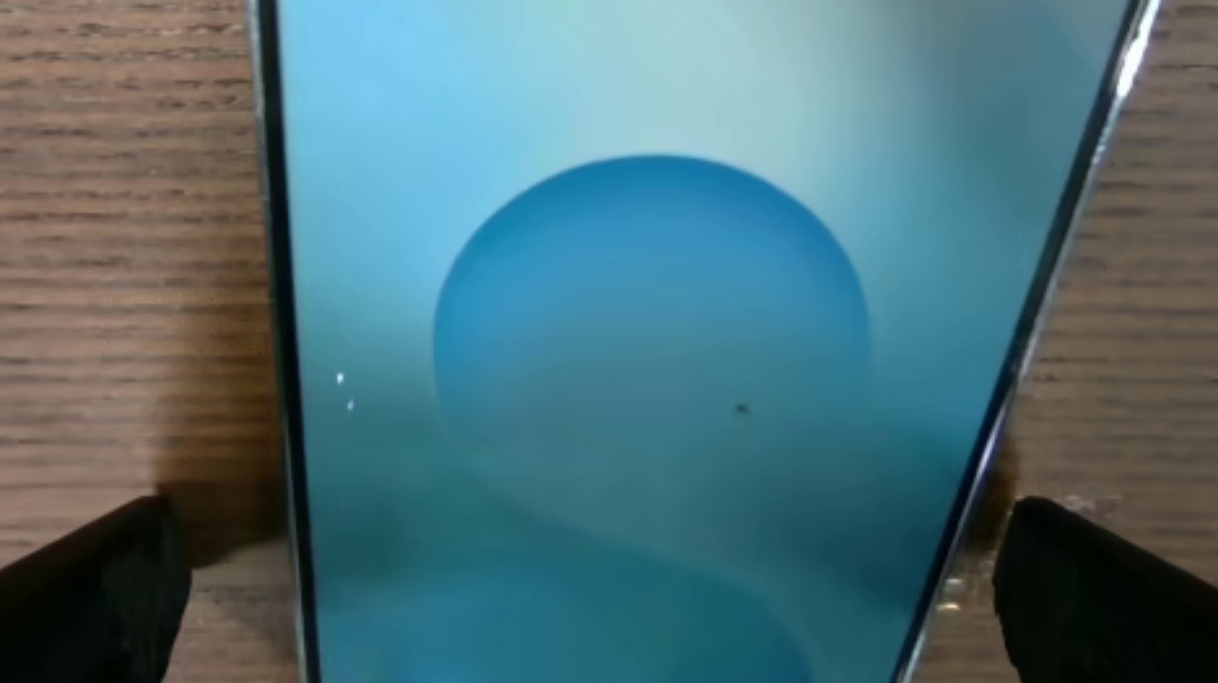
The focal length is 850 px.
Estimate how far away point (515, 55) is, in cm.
6.8
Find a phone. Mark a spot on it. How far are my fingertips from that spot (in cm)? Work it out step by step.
Where the fingertips would meet: pixel (592, 543), depth ≈ 9.5 cm
Phone: pixel (694, 61), depth ≈ 6.8 cm
Ahead = object depth - fingertip depth = 6.8 - 9.5 = -2.7 cm
Right of the fingertips ≈ 0.9 cm
Down from the fingertips ≈ -4.9 cm
Distance = sqrt(ahead^2 + right^2 + down^2) = sqrt((-2.7)^2 + 0.9^2 + (-4.9)^2) = 5.7 cm
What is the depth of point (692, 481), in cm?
8.5
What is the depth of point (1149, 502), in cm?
9.9
